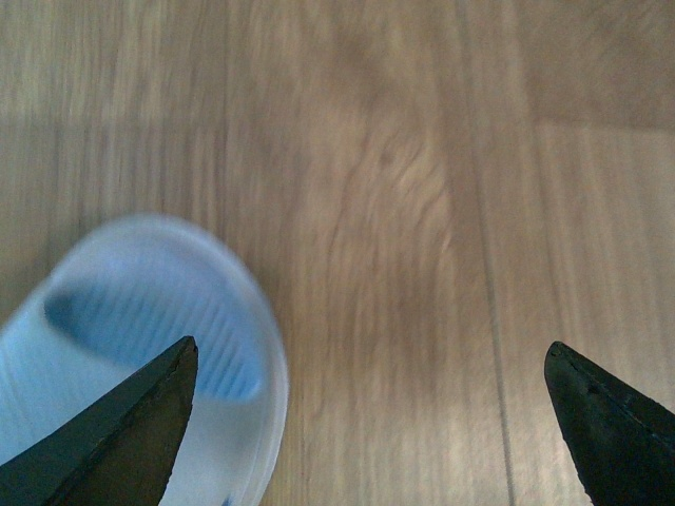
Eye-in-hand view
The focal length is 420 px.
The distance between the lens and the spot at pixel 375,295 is 21.2 centimetres.
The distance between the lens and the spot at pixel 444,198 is 23.1 centimetres.
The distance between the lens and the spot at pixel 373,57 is 24.8 centimetres.
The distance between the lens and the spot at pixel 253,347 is 18.7 centimetres.
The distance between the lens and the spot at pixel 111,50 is 23.4 centimetres.
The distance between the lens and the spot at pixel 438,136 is 24.1 centimetres.
